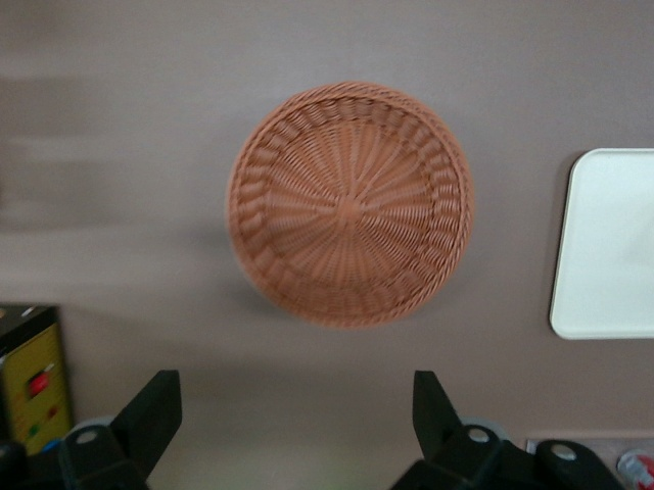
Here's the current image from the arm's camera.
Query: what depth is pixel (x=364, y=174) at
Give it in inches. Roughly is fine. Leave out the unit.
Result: 20
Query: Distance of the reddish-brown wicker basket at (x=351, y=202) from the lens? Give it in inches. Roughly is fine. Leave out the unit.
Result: 20
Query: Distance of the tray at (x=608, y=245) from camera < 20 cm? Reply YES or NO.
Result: NO
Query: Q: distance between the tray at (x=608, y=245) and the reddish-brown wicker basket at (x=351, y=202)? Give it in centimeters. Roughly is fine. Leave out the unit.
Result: 36
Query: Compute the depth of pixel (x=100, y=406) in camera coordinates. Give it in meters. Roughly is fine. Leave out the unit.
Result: 0.58
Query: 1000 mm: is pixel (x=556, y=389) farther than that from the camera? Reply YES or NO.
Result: NO
